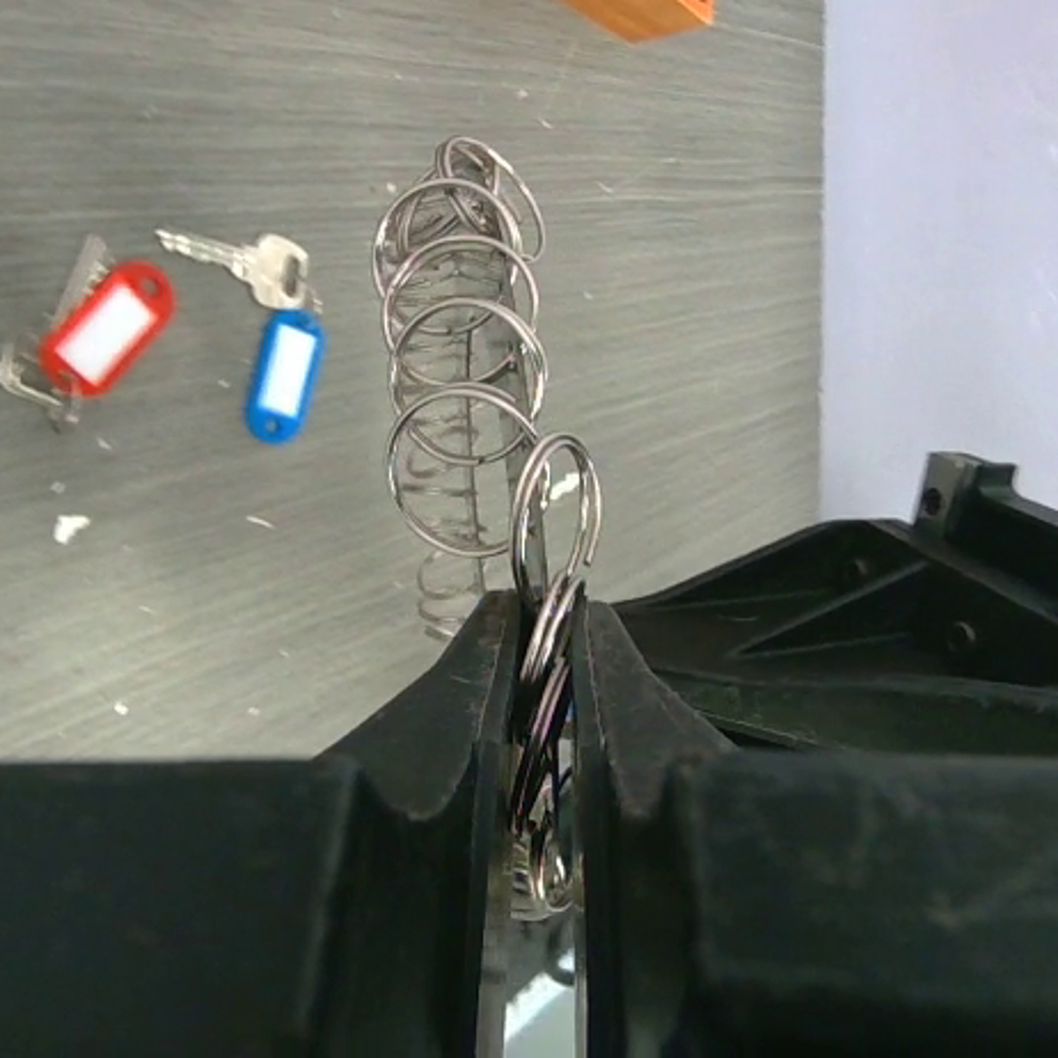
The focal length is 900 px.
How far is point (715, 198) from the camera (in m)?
0.512
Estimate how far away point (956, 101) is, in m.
0.589
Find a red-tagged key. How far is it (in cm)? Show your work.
Pixel: (117, 324)
Edge pixels: (57, 385), (164, 274)
Size in the image = √((164 - 57)² + (385 - 274)²) = 154 px
Physical size ≈ 4.8 cm
Depth = focal length · physical size / size in the image = 900 · 4.8 / 154 = 28.1 cm
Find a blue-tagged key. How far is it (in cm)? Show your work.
Pixel: (289, 353)
Edge pixels: (270, 443), (300, 309)
Size in the image = √((300 - 270)² + (443 - 309)²) = 137 px
Physical size ≈ 4.9 cm
Depth = focal length · physical size / size in the image = 900 · 4.9 / 137 = 32.2 cm
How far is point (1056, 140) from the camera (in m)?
0.559
